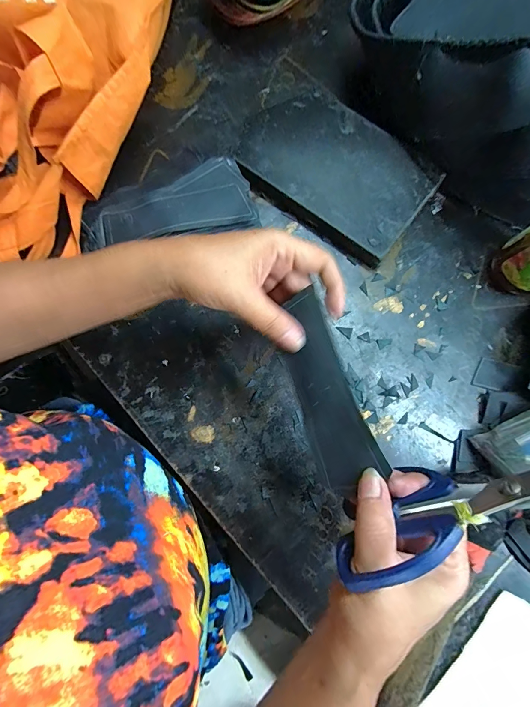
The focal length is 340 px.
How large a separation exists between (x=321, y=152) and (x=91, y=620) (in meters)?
0.433

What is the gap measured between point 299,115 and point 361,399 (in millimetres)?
321

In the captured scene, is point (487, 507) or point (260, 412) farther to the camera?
point (260, 412)

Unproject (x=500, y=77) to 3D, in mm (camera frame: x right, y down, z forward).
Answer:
(193, -227, 279)

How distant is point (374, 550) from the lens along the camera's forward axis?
0.202 metres

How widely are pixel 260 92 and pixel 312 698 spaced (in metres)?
0.566

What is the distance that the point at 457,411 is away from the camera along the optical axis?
34.5cm

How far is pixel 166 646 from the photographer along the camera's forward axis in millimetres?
193

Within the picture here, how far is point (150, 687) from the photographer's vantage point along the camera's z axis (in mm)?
176

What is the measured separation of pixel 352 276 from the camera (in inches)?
14.56

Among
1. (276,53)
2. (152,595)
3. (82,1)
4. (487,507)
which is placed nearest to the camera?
(487,507)

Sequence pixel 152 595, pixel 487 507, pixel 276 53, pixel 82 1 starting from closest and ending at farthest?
pixel 487 507 < pixel 152 595 < pixel 82 1 < pixel 276 53

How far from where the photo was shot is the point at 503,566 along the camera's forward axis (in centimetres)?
31.9

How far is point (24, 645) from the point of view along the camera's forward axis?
157mm

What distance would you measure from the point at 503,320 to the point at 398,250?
134 mm

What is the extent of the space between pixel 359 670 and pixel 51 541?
0.196 meters

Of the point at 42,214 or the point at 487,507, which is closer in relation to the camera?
the point at 487,507

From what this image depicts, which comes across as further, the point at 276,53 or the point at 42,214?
the point at 276,53

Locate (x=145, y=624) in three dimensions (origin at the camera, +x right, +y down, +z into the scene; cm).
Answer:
(-6.8, 15.4, 19.3)

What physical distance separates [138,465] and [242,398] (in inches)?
4.50

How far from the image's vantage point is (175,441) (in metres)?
0.334

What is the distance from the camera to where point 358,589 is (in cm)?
19.8

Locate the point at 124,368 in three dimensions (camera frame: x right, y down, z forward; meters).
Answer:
(-0.144, 0.015, 0.348)
